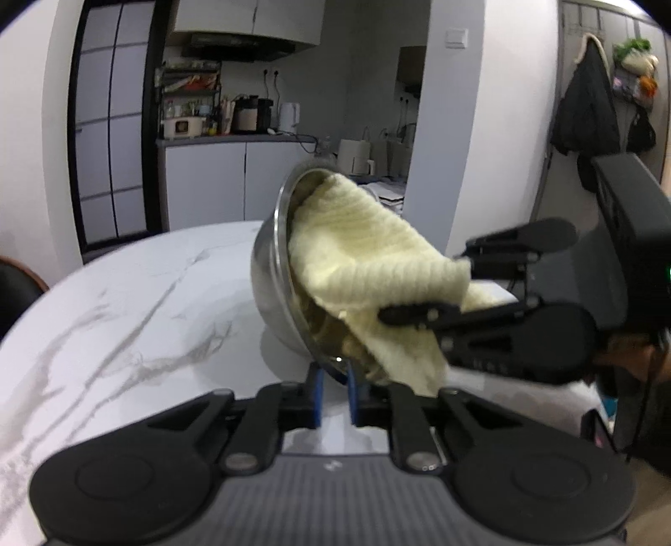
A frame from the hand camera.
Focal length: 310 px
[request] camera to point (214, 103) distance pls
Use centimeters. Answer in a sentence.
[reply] Point (214, 103) lies at roughly 177.3 cm from the camera.
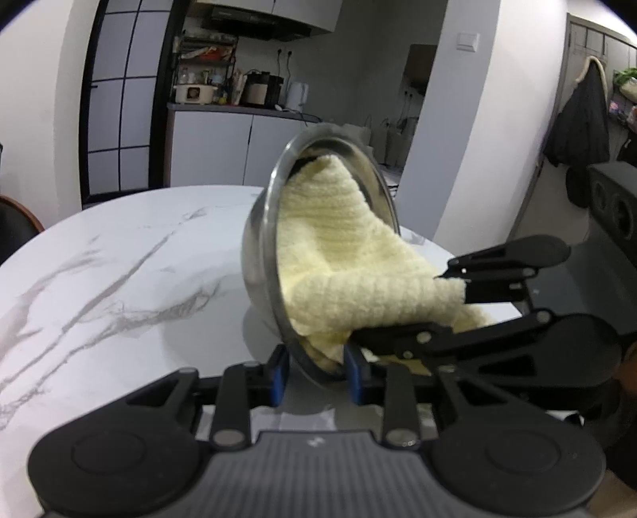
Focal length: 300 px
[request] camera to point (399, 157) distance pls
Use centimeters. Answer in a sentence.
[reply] Point (399, 157) lies at roughly 212.7 cm from the camera.
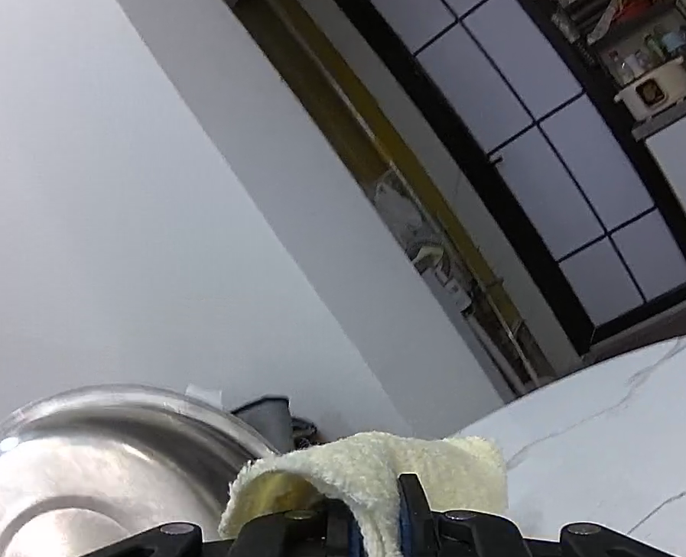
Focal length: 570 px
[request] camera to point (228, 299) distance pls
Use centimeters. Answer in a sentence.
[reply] Point (228, 299) lies at roughly 76.9 cm from the camera.
